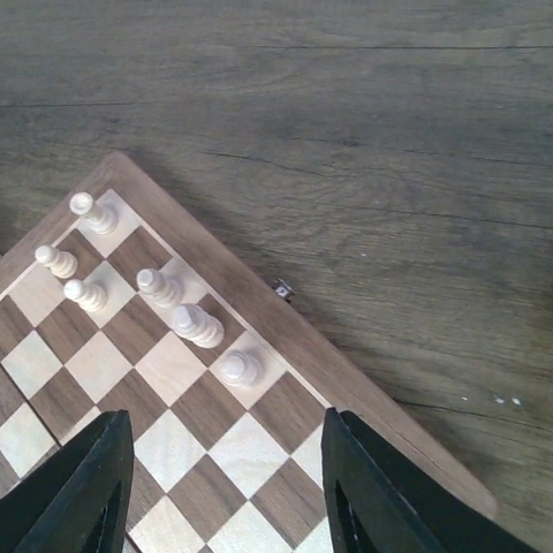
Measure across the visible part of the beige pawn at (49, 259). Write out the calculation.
Real span ≈ 2.7 cm
Endpoints: (34, 254), (76, 270)
Apparent span = √((76 − 34)² + (270 − 254)²) = 45 px
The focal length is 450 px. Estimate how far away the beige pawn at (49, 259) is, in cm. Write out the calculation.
Depth = focal length × real span ÷ apparent span = 450 × 2.7 ÷ 45 = 27.0 cm
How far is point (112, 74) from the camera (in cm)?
34.1
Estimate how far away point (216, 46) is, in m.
0.33
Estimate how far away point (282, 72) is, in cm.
31.4
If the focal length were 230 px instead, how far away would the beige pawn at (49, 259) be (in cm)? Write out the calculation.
Depth = focal length × real span ÷ apparent span = 230 × 2.7 ÷ 45 = 13.8 cm
